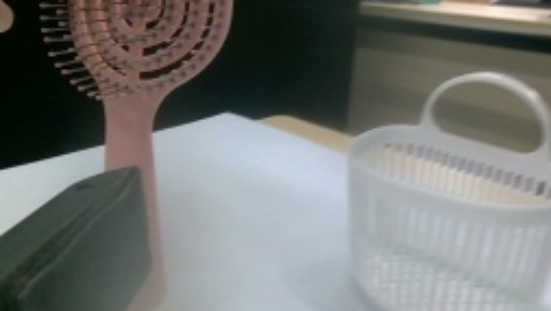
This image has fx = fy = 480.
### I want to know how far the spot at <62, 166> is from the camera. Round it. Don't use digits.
fifty-three centimetres

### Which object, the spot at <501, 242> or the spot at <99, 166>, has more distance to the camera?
the spot at <99, 166>

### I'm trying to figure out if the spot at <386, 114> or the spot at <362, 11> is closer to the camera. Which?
the spot at <362, 11>

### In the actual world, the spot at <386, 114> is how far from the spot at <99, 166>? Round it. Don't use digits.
one hundred thirty-seven centimetres

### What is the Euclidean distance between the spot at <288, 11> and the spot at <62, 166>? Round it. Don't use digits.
ninety-three centimetres

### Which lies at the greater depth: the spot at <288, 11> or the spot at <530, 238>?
the spot at <288, 11>

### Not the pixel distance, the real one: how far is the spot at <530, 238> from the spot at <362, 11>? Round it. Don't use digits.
one hundred twenty-nine centimetres

